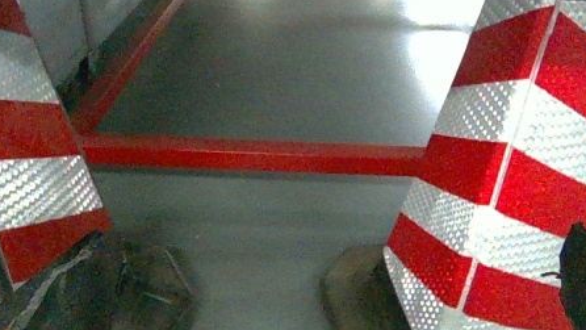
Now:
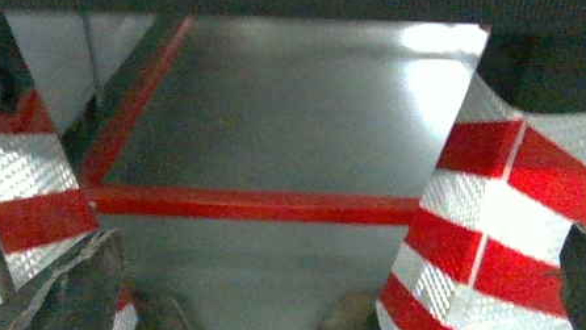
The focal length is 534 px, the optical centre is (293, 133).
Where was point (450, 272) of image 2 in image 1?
[468, 194]
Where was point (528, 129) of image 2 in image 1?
[560, 17]
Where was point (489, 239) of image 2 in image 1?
[514, 150]
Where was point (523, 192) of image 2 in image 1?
[553, 94]
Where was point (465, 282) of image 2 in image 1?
[486, 202]
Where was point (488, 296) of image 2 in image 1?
[511, 218]
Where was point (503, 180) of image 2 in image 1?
[531, 81]
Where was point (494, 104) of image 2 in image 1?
out of view
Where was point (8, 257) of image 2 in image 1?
out of view
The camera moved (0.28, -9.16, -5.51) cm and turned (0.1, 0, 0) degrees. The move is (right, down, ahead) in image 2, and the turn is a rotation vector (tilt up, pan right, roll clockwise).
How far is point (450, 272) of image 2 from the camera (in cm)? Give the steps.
In image 1: (468, 194)
Lens distortion: small
Without the rotation = (468, 194) rotated by (-0.1, 0, 0) degrees = (468, 195)
Disparity in y = 195 − 272 = -77 px
Pixels from centre = 195 − 133 = 62 px
Depth = (focal length × move down − pixels from centre × move ahead) ÷ disparity = (534 × (-9.16) − 62 × (-5.51)) ÷ (-77) = (-4891.44 − (-341.62)) ÷ (-77) = -4549.82 ÷ (-77) = 59.1 cm
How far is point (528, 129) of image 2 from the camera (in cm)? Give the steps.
In image 1: (560, 17)
Lens distortion: small
Without the rotation = (560, 17) rotated by (-0.1, 0, 0) degrees = (560, 18)
Disparity in y = 18 − 129 = -111 px
Pixels from centre = 18 − 133 = -115 px
Depth = (focal length × move down − pixels from centre × move ahead) ÷ disparity = (534 × (-9.16) − (-115) × (-5.51)) ÷ (-111) = (-4891.44 − 633.65) ÷ (-111) = -5525.09 ÷ (-111) = 49.8 cm
